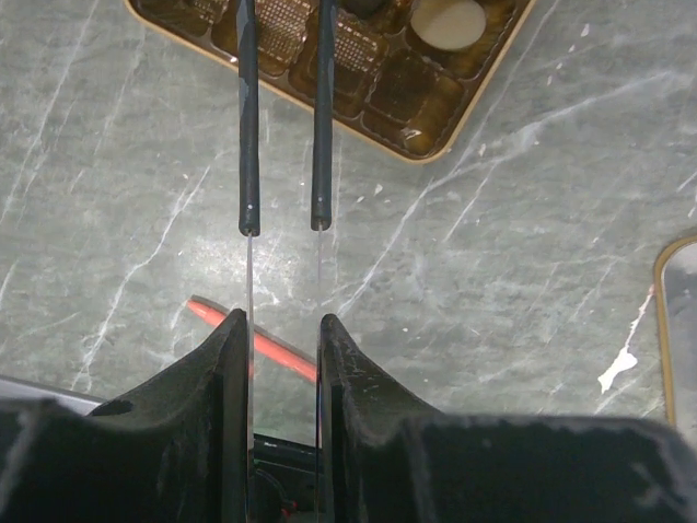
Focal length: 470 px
What distance is the red-orange pen at column 206, row 311 from the camera at? Answer in millimeters.
Answer:
Around 330 mm
the camera and point column 115, row 181 more than 500 mm apart?
Answer:
No
Range to point column 101, row 195? Answer in millimeters.
Answer:
Around 309 mm
From this vantage point, how far off is point column 677, row 117? Answer in millimeters.
Answer:
Around 293 mm
